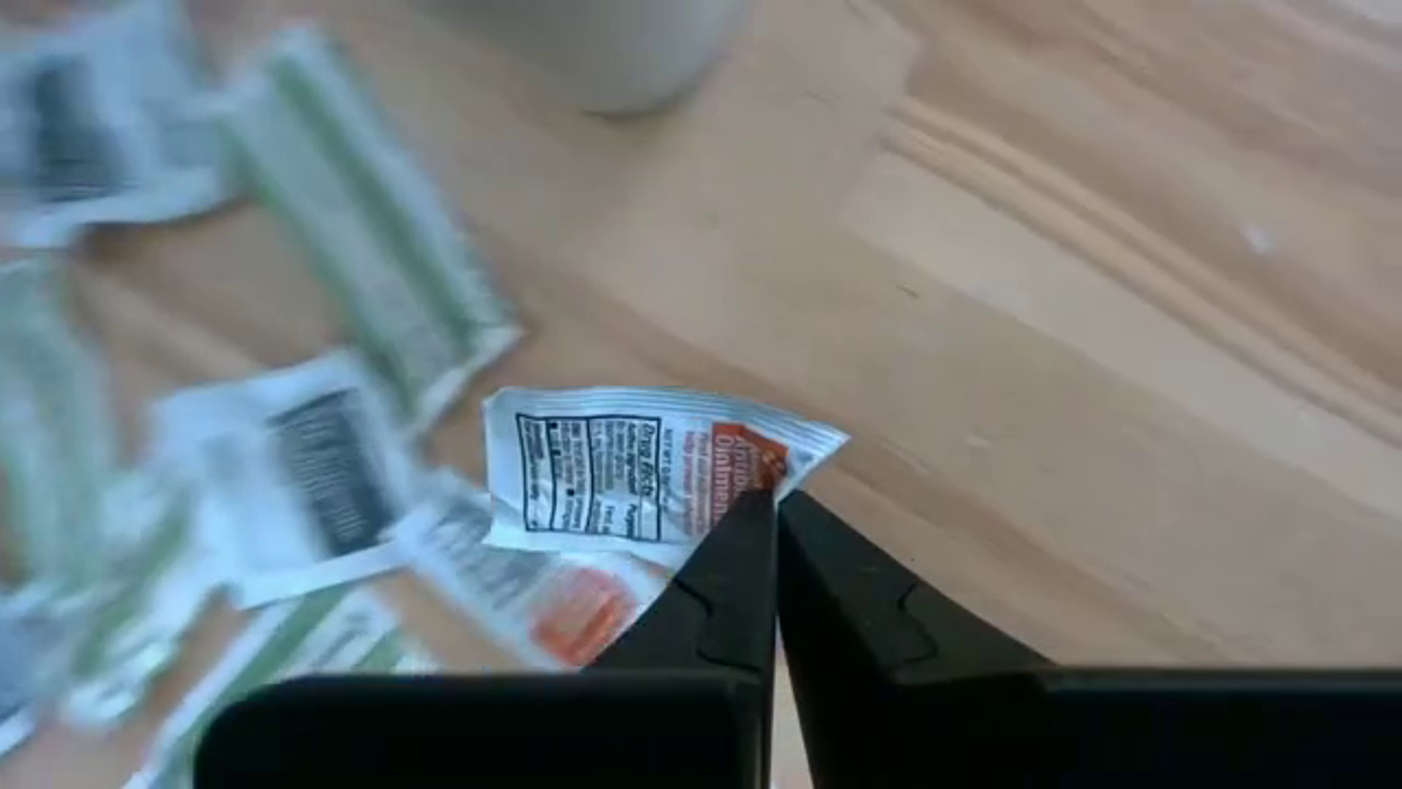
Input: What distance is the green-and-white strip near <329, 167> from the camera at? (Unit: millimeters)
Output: about 156 millimeters
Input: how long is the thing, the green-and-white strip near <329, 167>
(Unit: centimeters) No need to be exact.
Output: about 8 centimeters
